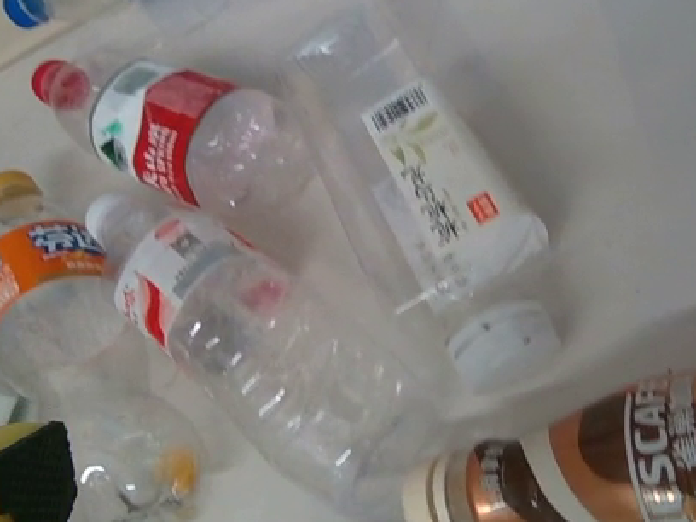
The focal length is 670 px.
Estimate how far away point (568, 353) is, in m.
0.270
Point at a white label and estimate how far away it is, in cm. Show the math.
Pixel: (120, 106)
Edge pixels: (105, 158), (146, 59)
Span in the image = √((146 - 105)² + (158 - 59)²) = 107 px
Physical span ≈ 6.3 cm
Depth = focal length · physical span / span in the image = 670 · 6.3 / 107 = 39.4 cm
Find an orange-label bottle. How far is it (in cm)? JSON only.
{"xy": [36, 253], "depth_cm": 35.1}
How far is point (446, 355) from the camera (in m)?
0.294
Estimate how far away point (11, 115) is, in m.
0.537
